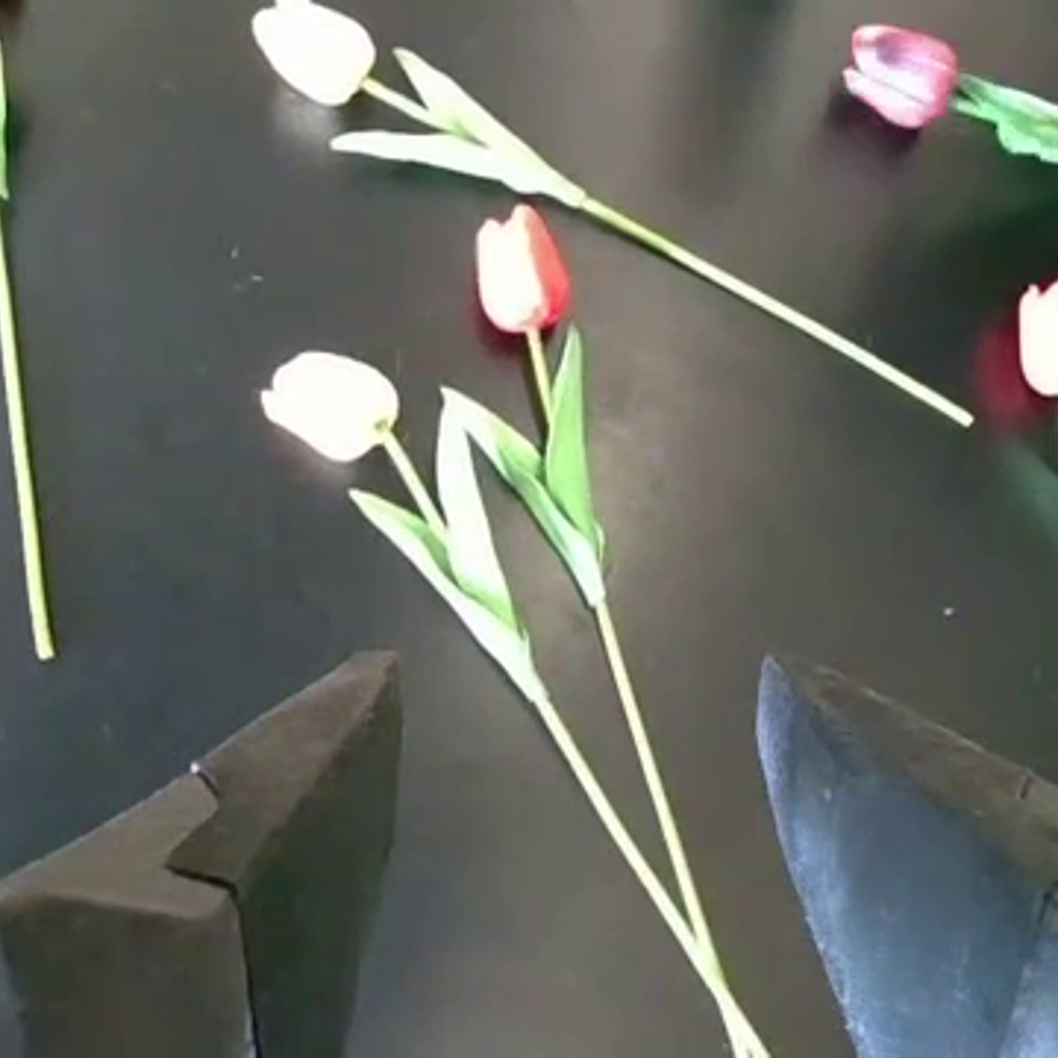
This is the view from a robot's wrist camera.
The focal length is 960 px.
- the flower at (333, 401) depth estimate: 35 cm.
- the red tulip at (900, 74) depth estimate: 41 cm.
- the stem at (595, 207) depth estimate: 40 cm.
